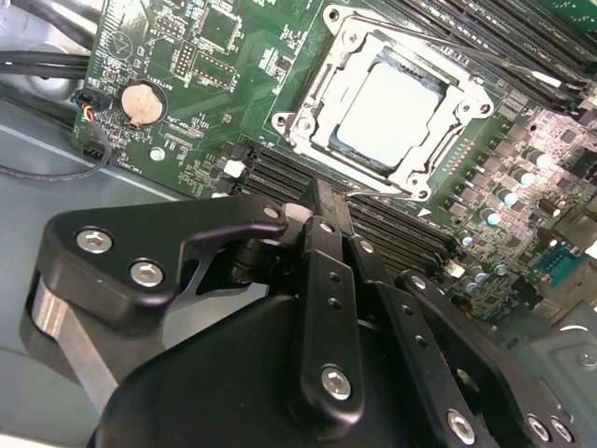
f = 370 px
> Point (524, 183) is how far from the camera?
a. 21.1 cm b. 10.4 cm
a.
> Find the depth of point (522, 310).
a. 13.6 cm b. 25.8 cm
b.
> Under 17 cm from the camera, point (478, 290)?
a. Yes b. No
b.
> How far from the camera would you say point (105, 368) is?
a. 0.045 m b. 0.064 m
b.
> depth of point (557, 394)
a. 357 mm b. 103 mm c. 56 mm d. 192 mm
d.
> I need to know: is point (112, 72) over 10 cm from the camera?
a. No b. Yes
b.
